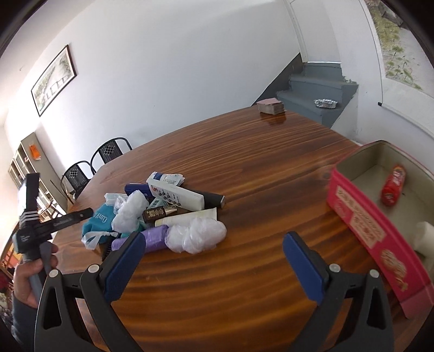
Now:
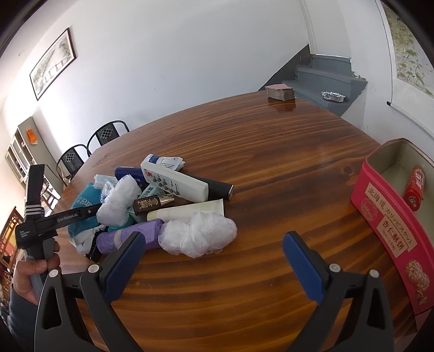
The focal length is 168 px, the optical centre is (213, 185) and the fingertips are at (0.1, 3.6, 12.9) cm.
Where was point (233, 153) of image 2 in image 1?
[226, 168]
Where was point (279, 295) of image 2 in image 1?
[262, 280]
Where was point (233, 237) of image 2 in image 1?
[223, 235]
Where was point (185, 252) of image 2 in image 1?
[186, 249]
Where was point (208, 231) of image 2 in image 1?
[203, 231]
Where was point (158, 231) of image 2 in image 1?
[164, 234]
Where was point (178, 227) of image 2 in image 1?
[180, 230]
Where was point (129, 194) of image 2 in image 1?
[139, 205]
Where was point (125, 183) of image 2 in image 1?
[135, 197]
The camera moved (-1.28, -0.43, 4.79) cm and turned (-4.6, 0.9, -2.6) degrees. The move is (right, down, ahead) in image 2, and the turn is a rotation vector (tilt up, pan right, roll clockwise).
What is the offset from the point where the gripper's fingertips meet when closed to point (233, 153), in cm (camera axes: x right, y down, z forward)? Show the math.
Same point in image 1: (226, 168)
Lens distortion: small
With the camera's turn undone = (226, 168) rotated by (4.6, -0.9, 2.6) degrees = (225, 155)
Disparity in x = 225 - 233 = -8 px, too small to triangulate
Estimated depth: about 30.5 cm
Right of the camera = (x - centre x) * depth / focal length = (233 - 213) * 30.5 / 168 = 3.6 cm
Down from the camera = (y - centre y) * depth / focal length = (153 - 185) * 30.5 / 168 = -5.8 cm
Offset = (right, down, depth) - fingertips = (3.6, -5.8, 30.5) - (0.1, 3.6, 12.9) = (3.5, -9.4, 17.6) cm
Is that point where the fingertips would close? no
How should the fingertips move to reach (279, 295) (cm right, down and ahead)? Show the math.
Same point in image 1: (262, 280)
Lens distortion: too large to triangulate
Estimated depth: about 11.6 cm
Right of the camera: about 5.8 cm
Down from the camera: about 9.9 cm
Offset = (right, down, depth) - fingertips = (5.8, 9.9, 11.6) - (0.1, 3.6, 12.9) = (5.7, 6.3, -1.3) cm
Is that point where the fingertips would close? no
